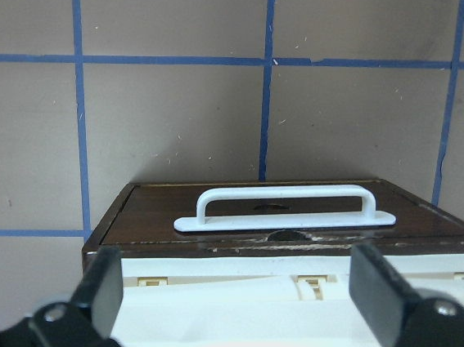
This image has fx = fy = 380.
Question: What's the range from the camera to the handle at (367, 217)? Tell me briefly.
Answer: The depth of the handle at (367, 217) is 35.5 cm.

Question: gripper has to go right for the handle at (367, 217)?
Answer: yes

